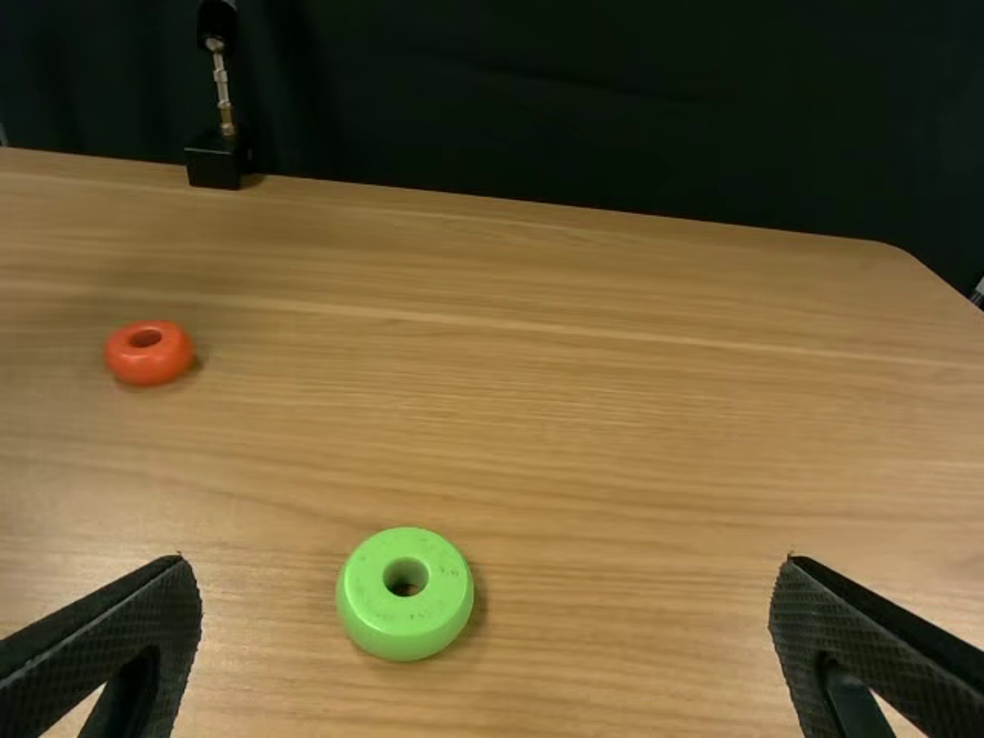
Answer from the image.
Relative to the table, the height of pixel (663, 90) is 11 centimetres.
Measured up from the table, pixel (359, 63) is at 10 centimetres.
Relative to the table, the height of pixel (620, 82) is 11 centimetres.
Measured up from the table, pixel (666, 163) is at 5 centimetres.
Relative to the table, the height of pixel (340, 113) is 6 centimetres.
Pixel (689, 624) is 0 centimetres above the table.
